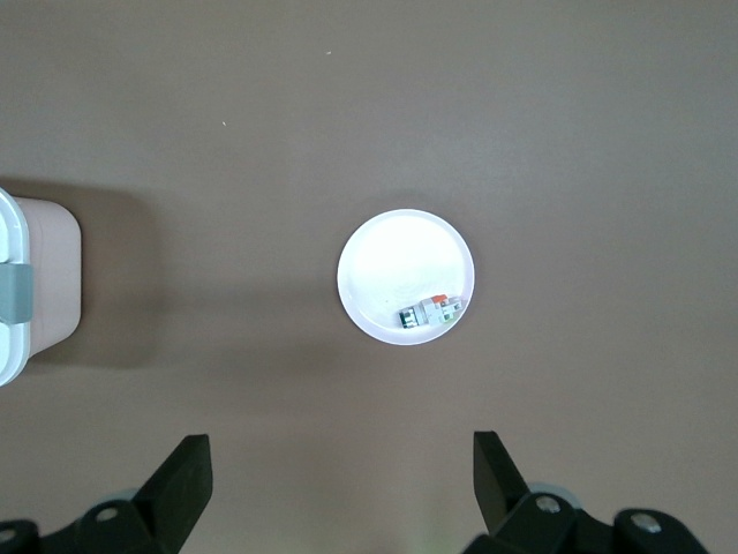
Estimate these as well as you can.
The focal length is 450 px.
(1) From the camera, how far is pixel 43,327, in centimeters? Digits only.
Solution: 53.7
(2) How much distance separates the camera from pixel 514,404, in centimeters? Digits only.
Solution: 64.2
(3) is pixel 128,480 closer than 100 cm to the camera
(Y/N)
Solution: Y
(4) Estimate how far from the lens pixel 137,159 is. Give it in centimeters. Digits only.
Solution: 60.7
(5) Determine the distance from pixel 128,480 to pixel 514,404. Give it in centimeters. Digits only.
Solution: 59.0
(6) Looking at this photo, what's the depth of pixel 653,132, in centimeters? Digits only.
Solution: 58.8
